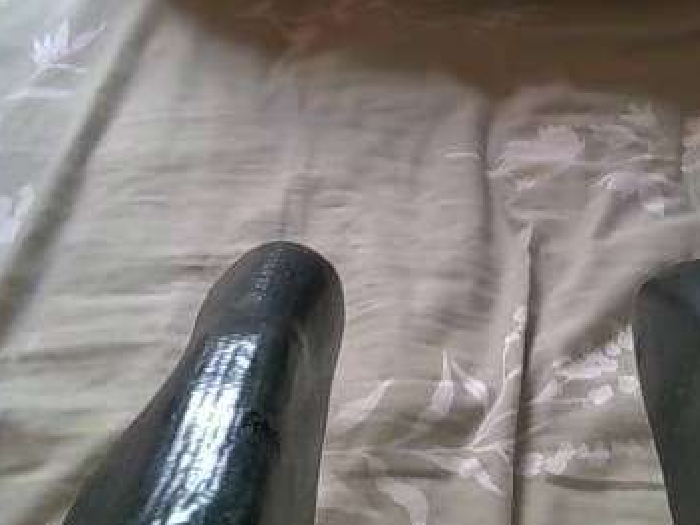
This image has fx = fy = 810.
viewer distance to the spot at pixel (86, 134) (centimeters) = 55
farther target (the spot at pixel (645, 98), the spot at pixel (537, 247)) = spot at pixel (645, 98)
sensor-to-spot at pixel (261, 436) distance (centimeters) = 7
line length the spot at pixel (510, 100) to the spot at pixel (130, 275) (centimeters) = 28
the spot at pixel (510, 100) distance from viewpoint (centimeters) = 55
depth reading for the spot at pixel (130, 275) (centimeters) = 48
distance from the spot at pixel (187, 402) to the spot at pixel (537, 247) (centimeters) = 42
